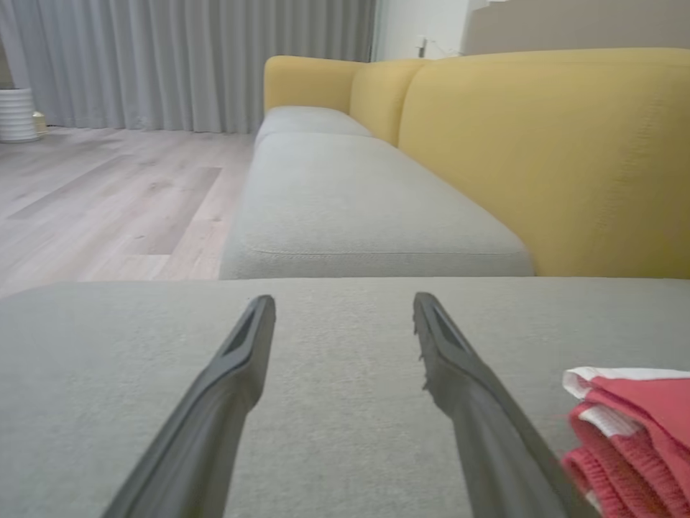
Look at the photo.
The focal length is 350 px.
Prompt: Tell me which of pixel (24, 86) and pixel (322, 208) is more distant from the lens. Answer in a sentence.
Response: It's pixel (24, 86).

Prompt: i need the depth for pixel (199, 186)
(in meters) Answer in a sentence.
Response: It's about 1.90 metres away.

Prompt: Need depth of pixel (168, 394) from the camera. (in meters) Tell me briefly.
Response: Roughly 0.24 metres from the viewpoint.

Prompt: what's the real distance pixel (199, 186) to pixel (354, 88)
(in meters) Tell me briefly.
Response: ~1.33 metres

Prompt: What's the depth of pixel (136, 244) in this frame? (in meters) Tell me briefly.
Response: Maybe 1.25 metres.

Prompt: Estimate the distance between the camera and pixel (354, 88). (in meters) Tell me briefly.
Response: Looks like 2.51 metres.

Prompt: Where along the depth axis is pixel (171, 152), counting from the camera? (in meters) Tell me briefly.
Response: Approximately 2.56 metres.

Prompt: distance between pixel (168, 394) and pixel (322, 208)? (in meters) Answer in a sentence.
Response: They're about 0.46 metres apart.

